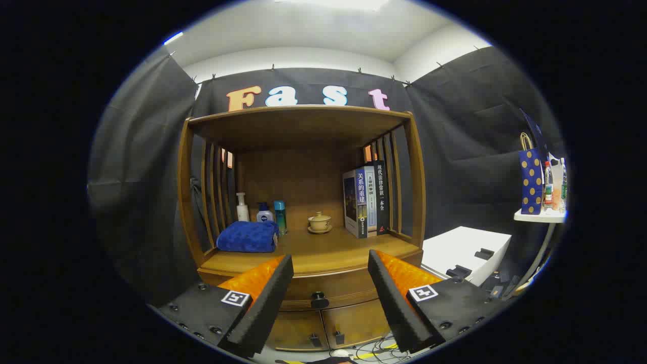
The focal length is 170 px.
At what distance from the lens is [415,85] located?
1.301 m

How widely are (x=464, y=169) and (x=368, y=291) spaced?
4.065 ft

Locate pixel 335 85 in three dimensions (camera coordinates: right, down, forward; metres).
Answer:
(0.102, -0.980, 1.229)

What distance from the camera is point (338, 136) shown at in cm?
56.4

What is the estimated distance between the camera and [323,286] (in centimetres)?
28.6

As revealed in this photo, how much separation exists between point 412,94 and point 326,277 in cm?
193.4

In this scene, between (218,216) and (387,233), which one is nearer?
(218,216)

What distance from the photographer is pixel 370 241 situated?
46.3 centimetres

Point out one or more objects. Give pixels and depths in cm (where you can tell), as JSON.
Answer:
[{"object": "dark round knob", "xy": [319, 301], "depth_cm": 24.1}, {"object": "dotted bag", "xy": [531, 179]}, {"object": "countertop", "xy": [323, 251], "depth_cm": 42.3}, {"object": "saucer", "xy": [320, 230], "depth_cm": 58.9}, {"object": "folded blue towel", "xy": [247, 236], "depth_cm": 42.1}, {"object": "brown wooden cabinet", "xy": [303, 131], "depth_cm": 50.1}]

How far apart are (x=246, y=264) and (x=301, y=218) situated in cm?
37.2

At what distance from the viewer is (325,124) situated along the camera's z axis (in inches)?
18.07

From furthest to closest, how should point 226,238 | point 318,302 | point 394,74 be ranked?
1. point 394,74
2. point 226,238
3. point 318,302

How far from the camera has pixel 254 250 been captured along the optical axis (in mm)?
396

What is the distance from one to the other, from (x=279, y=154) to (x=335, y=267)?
55.4 centimetres

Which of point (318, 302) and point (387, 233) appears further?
point (387, 233)

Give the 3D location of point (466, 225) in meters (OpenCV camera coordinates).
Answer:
(1.094, 0.367, 0.876)

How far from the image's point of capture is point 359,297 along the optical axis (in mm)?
293

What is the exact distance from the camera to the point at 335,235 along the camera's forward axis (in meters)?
0.568
